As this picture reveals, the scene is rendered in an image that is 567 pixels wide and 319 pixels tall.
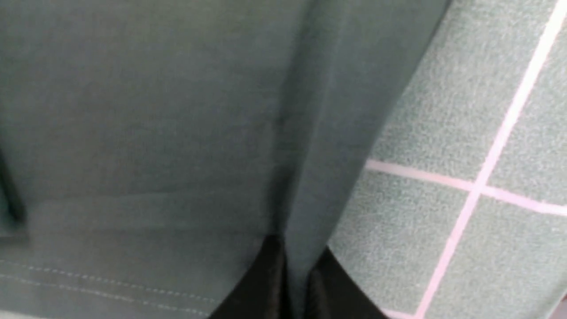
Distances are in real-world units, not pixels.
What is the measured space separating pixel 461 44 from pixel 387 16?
18 millimetres

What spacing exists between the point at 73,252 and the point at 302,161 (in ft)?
0.248

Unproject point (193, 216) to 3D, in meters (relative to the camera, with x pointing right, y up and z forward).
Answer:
(-0.026, -0.015, 0.112)

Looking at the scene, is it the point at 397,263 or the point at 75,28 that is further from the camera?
the point at 397,263

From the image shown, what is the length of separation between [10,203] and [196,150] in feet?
0.191

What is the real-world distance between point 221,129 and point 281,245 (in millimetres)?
35

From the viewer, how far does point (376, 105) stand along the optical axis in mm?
93

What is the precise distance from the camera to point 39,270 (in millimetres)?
125

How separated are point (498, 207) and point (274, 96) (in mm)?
66

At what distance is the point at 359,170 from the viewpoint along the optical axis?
100mm

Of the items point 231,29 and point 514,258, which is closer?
point 231,29

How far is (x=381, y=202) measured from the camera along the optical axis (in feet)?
0.352

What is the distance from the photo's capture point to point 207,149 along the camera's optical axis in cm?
10.3

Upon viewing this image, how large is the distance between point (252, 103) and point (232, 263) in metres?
0.049

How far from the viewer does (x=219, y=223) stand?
0.112 metres

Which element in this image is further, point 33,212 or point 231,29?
point 33,212

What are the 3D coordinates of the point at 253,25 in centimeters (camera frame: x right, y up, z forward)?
(-0.7, 3.1, 8.9)

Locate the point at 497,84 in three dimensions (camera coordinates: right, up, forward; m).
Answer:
(0.049, 0.018, 0.092)

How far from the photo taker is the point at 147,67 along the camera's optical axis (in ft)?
0.310

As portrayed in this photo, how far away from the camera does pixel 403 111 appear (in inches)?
3.77

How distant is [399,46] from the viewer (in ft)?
0.287
